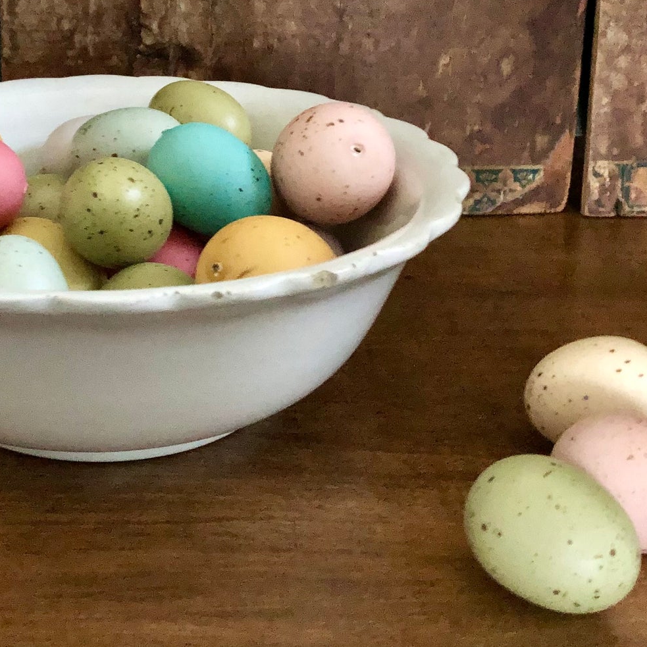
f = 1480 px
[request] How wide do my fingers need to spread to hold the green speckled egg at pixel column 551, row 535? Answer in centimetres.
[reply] Probably around 4.3 cm.
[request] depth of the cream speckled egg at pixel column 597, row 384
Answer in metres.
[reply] Approximately 0.537 m.
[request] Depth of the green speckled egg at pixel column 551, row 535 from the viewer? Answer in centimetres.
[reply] About 46.1 cm.
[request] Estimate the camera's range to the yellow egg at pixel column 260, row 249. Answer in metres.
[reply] About 0.530 m from the camera.
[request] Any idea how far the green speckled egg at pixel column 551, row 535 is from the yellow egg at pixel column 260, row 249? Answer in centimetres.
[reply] Approximately 14.1 cm.
